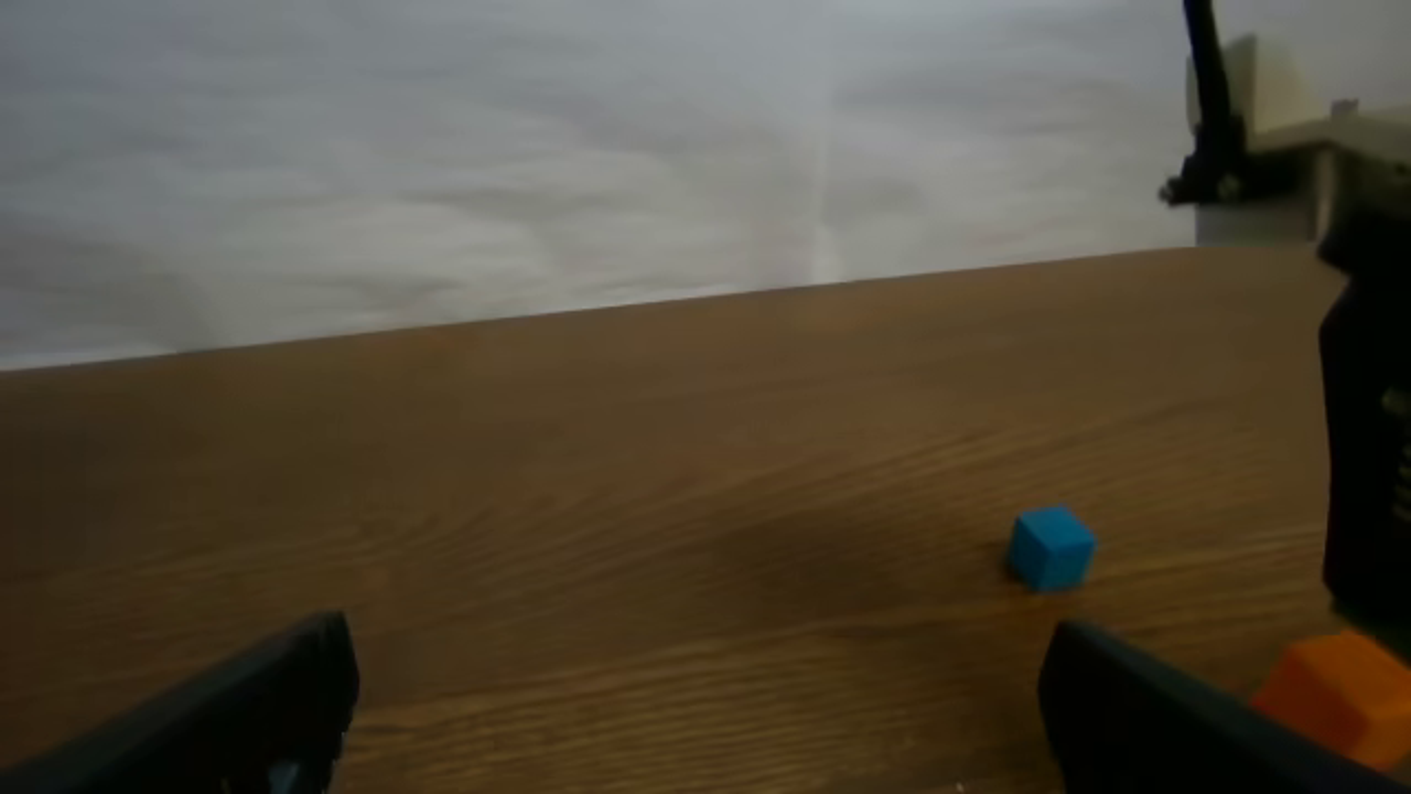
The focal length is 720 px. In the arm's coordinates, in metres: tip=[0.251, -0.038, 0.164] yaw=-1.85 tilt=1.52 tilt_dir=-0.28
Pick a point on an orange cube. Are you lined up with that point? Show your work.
Orange cube: pixel (1334, 693)
Going straight down, the gripper lands: below the picture
Error right in the picture: about 0.189 m
Error up in the picture: about 0.091 m
Picture right, in the arm's axes = (cos(yaw), sin(yaw)) = (cos(-1.85), sin(-1.85)) = (-0.276, -0.961)
Picture up, in the arm's axes = (-sin(yaw), cos(yaw)) = (0.961, -0.276)
Move = error right * picture right + error up * picture up = 0.189 * (-0.276, -0.961) + 0.091 * (0.961, -0.276) = (0.035, -0.207) m
New position = tip + move = (0.251, -0.038) + (0.035, -0.207) = (0.286, -0.245) m
Length of the move = sqrt(0.035^2 + (-0.207)^2) = 0.210 m
Lined up (within 0.02 m)? 0.210 >= 0.02, so no
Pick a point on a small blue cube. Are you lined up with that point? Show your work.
Small blue cube: pixel (1050, 543)
Going straight down, the gripper lands: below the picture
Error right in the picture: about 0.150 m
Error up in the picture: about 0.195 m
Picture right, in the arm's axes = (cos(yaw), sin(yaw)) = (cos(-1.85), sin(-1.85)) = (-0.276, -0.961)
Picture up, in the arm's axes = (-sin(yaw), cos(yaw)) = (0.961, -0.276)
Move = error right * picture right + error up * picture up = 0.150 * (-0.276, -0.961) + 0.195 * (0.961, -0.276) = (0.146, -0.198) m
New position = tip + move = (0.251, -0.038) + (0.146, -0.198) = (0.397, -0.236) m
Length of the move = sqrt(0.146^2 + (-0.198)^2) = 0.246 m
Lined up (within 0.02 m)? 0.246 >= 0.02, so no
